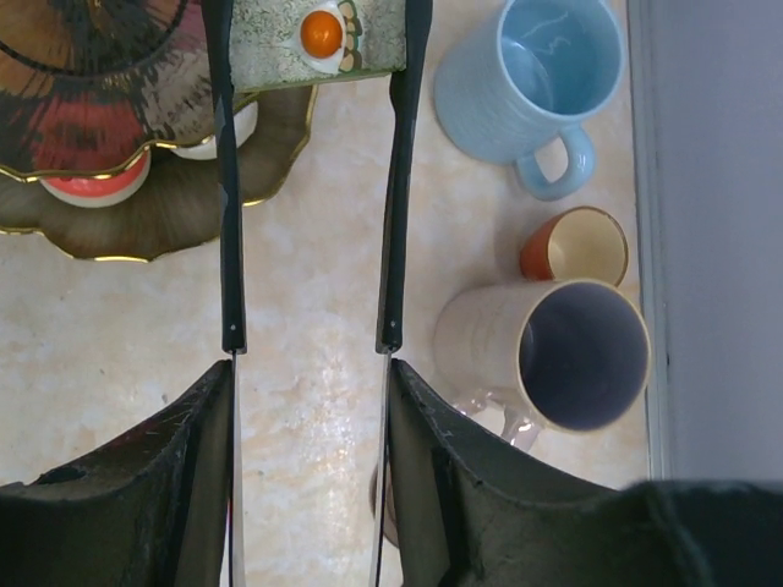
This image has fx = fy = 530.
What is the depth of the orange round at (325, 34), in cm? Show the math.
True size ≈ 1.2 cm
Opposite edges: (301, 34), (341, 34)
Size in the image = 341 - 301 = 40 px
Depth = focal length * true size / size in the image = 530 * 1.2 / 40 = 15.9 cm
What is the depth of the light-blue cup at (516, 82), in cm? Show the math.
True size ≈ 11.6 cm
Opposite edges: (442, 61), (602, 108)
Size in the image = sqrt((602 - 442)^2 + (108 - 61)^2) = 167 px
Depth = focal length * true size / size in the image = 530 * 11.6 / 167 = 36.8 cm
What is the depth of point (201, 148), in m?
0.331
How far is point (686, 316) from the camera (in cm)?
44.6
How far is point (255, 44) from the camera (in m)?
0.152
